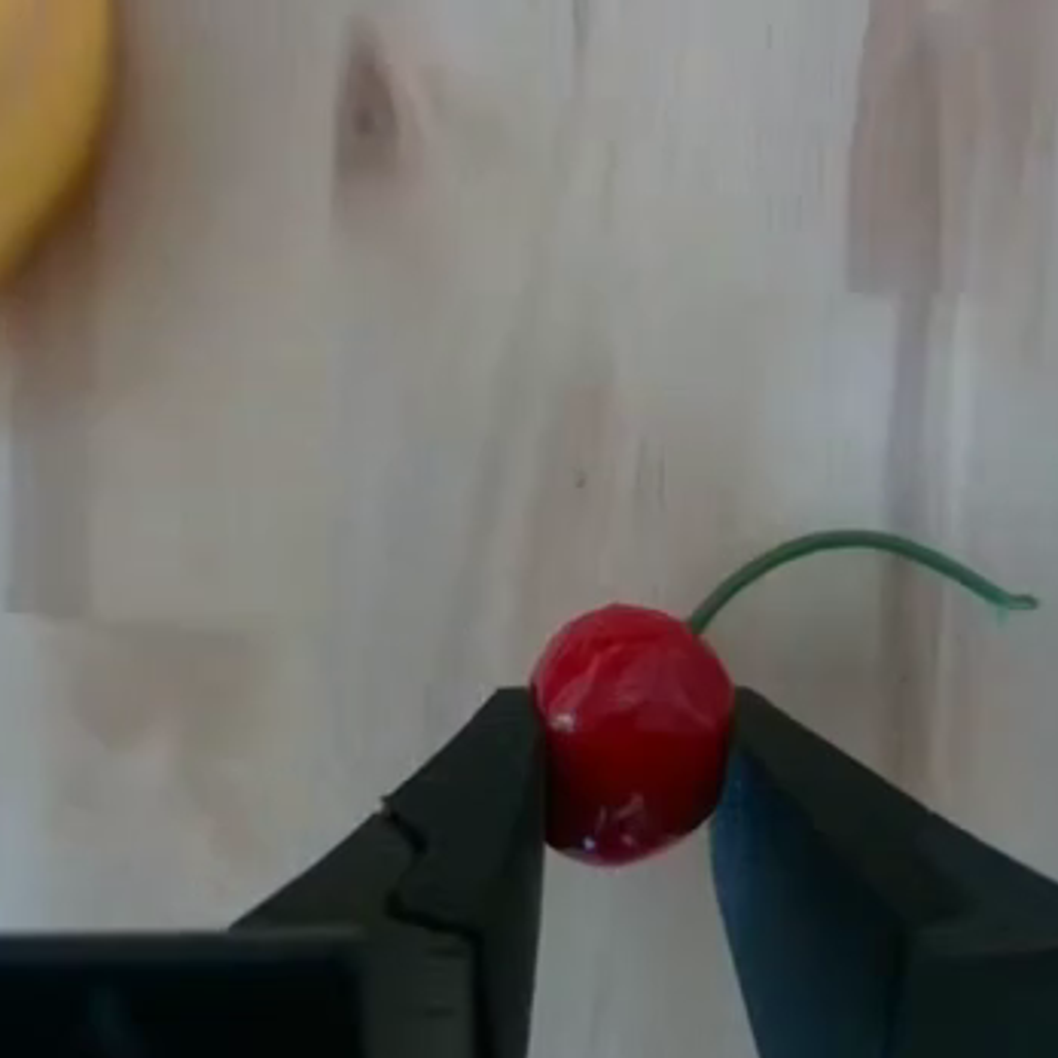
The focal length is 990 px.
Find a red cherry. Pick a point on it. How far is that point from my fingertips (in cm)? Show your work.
Where the fingertips would meet: pixel (621, 730), depth: about 11.0 cm
Red cherry: pixel (632, 684), depth: about 9.7 cm
Ahead = object depth - fingertip depth = 9.7 - 11.0 = -1.3 cm
Right of the fingertips: about 0.0 cm
Down from the fingertips: about -0.7 cm
Distance = sqrt(ahead^2 + right^2 + down^2) = sqrt((-1.3)^2 + 0.0^2 + (-0.7)^2) = 1.5 cm
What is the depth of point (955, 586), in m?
0.119
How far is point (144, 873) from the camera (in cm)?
13.5
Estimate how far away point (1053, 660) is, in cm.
11.8
